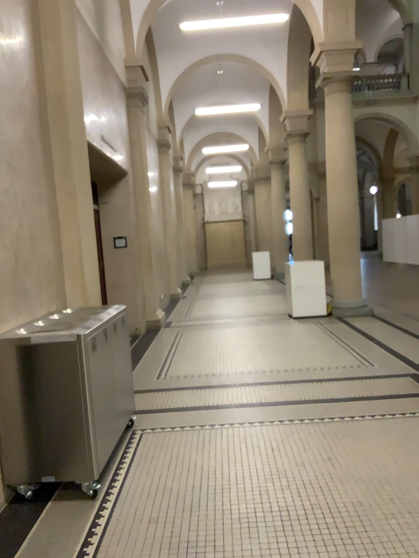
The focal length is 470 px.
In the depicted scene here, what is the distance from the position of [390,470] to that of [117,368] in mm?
1947

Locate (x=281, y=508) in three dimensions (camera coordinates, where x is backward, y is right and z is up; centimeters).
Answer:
(-256, 39, -126)

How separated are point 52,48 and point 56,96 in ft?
1.31

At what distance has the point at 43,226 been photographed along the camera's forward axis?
3713 millimetres

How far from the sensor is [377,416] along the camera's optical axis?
3.69 metres

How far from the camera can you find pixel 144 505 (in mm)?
2678

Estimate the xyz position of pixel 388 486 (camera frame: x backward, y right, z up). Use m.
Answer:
(-2.69, 1.02, -1.20)

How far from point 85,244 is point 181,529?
106 inches

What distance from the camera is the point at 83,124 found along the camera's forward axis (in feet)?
14.8

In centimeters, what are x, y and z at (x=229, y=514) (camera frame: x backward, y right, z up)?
(-255, 10, -129)

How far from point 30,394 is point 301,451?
1802mm

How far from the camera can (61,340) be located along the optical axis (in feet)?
8.89

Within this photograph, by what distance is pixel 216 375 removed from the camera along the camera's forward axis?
4918 millimetres

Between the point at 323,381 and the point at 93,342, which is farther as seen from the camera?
the point at 323,381

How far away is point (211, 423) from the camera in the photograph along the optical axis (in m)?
3.79

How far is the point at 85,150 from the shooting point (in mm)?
4520

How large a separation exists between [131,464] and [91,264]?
77.1 inches

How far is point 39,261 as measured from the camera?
3.58 m

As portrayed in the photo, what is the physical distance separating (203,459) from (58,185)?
2.57 metres
